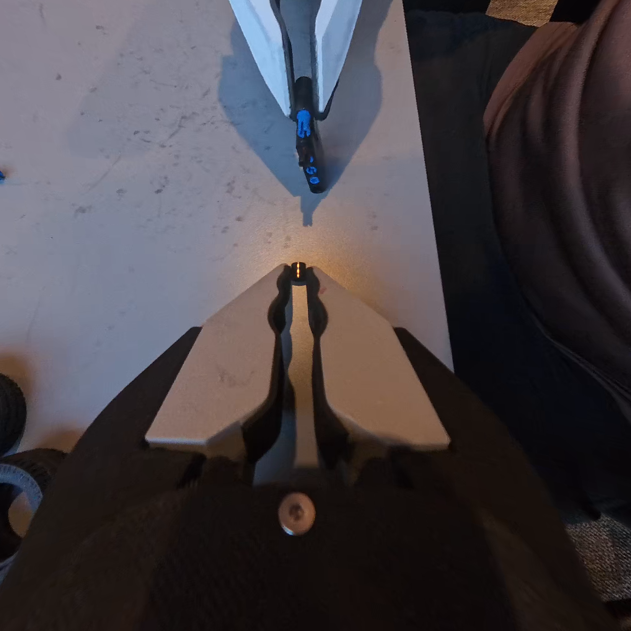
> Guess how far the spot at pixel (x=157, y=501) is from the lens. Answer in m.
0.052 meters
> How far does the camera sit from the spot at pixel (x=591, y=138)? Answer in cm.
18.3 centimeters
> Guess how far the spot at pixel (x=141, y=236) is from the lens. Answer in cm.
15.4 centimeters
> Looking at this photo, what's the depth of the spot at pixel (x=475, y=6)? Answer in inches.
28.0 inches
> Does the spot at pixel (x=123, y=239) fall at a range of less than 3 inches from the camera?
no
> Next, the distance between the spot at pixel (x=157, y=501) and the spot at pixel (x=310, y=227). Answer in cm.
13.4 centimeters
